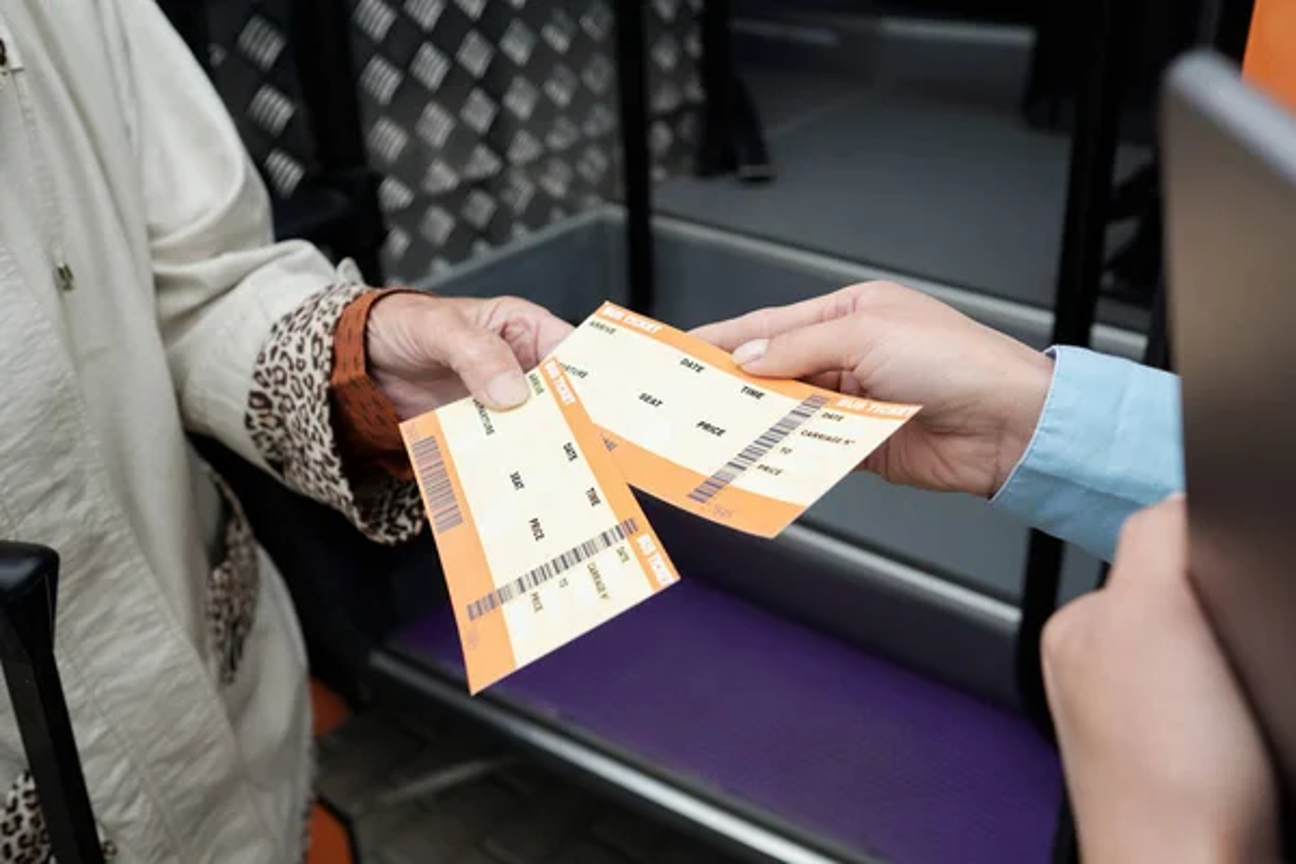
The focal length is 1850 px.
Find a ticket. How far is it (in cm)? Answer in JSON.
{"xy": [716, 424], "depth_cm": 95.6}
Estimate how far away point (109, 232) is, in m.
1.06
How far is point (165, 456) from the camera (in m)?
1.11
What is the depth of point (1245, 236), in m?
0.59
